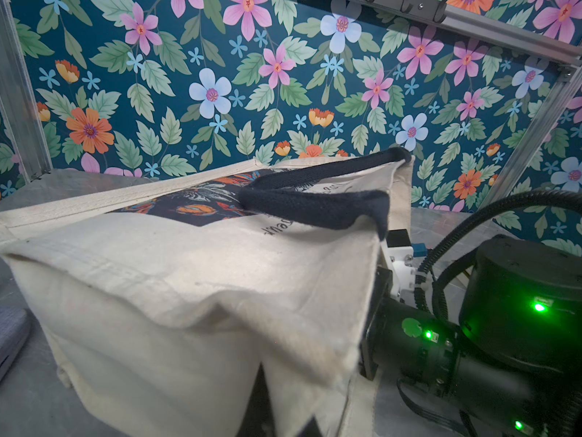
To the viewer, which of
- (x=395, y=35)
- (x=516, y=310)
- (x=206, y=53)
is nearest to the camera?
(x=516, y=310)

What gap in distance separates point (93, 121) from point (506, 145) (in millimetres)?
1023

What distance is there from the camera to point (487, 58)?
0.576m

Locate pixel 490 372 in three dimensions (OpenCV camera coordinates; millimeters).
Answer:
(134, 97, 167)

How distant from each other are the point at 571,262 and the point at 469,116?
2.015ft

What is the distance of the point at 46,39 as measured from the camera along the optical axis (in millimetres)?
427

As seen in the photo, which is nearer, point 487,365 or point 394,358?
point 487,365

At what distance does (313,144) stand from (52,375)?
559 millimetres

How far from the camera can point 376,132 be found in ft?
2.010

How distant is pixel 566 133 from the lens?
0.621m

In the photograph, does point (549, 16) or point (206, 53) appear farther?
point (549, 16)

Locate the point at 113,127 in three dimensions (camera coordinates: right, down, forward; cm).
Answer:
(-37.8, -18.0, 50.7)

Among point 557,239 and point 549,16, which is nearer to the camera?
point 549,16

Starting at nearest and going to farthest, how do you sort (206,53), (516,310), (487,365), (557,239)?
1. (516,310)
2. (487,365)
3. (206,53)
4. (557,239)

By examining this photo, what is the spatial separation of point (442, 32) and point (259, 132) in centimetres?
44.2

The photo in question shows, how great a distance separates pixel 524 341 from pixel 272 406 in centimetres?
17.2

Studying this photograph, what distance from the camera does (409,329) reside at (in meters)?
0.198

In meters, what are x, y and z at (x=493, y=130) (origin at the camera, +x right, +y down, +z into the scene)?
(0.535, -0.216, 0.662)

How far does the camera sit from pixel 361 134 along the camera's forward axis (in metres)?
0.610

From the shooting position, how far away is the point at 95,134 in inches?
19.98

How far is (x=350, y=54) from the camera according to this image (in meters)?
0.527

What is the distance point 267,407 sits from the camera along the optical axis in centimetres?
6.4

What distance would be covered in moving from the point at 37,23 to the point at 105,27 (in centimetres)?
11.0
